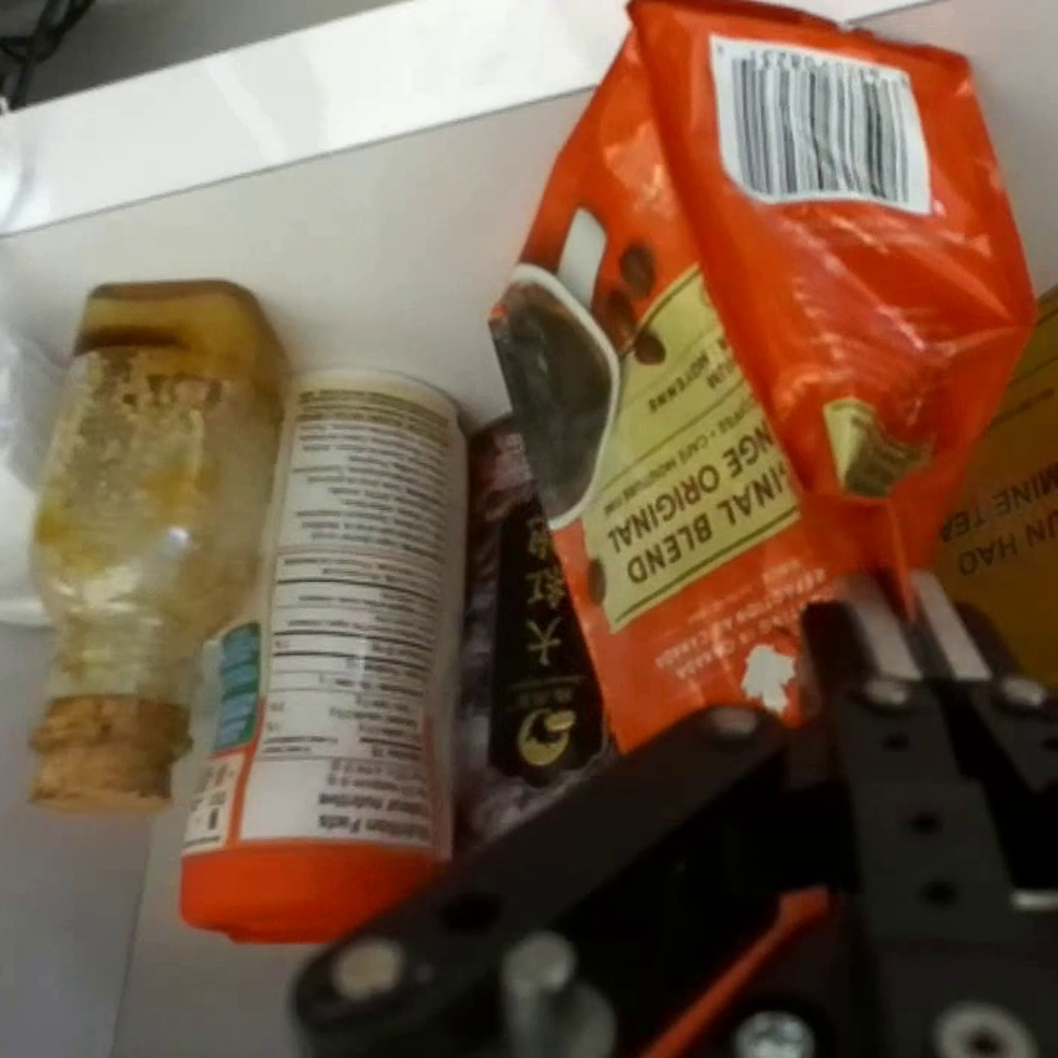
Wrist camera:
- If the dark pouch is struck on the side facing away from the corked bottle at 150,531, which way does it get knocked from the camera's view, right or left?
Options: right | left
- left
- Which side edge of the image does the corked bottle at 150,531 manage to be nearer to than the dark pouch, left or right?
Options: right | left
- left
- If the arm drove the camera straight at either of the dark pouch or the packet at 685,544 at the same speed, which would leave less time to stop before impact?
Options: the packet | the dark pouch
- the packet
